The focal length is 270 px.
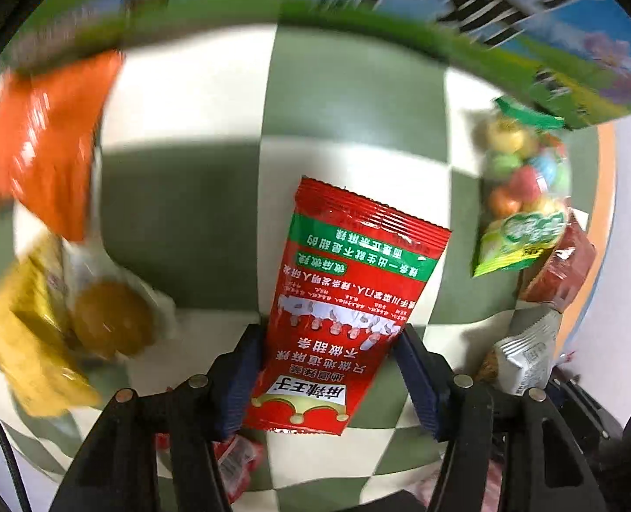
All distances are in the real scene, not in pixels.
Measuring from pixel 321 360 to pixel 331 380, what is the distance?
1.3 centimetres

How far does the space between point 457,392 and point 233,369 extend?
0.218 feet

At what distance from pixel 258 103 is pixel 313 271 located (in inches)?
2.85

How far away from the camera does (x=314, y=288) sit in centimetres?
9.2

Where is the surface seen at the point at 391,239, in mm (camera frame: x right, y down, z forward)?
(25, -6, 88)

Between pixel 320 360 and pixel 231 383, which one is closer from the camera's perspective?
pixel 231 383

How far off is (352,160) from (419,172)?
3.3 cm

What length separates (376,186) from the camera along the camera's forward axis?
0.112m

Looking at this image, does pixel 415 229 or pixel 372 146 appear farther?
pixel 372 146

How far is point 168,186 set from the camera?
98 millimetres

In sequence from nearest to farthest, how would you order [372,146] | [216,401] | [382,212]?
1. [216,401]
2. [382,212]
3. [372,146]

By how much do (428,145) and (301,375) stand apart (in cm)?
11.8

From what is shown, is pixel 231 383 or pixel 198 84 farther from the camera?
pixel 198 84

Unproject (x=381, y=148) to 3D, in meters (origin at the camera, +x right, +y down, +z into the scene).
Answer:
(0.029, -0.047, 0.109)

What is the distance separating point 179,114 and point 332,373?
0.417 feet

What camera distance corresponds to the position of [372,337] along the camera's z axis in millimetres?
100

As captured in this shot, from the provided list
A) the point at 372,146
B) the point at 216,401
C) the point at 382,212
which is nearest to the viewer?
the point at 216,401

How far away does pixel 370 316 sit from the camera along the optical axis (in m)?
0.097

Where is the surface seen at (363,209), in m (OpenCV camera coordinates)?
(0.015, -0.015, 0.085)

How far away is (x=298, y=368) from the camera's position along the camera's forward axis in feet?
0.338

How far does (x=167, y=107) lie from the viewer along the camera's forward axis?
91 millimetres

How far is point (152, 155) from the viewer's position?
0.094 meters

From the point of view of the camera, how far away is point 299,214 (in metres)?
0.086
